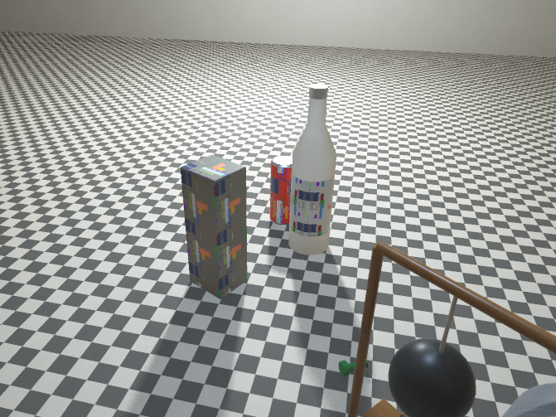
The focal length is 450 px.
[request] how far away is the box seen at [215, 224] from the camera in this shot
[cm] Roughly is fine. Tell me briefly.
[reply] I'd say 65 centimeters.
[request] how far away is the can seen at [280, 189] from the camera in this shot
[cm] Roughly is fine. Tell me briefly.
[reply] I'd say 88 centimeters.
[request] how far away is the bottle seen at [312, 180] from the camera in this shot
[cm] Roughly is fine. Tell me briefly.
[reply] I'd say 75 centimeters.
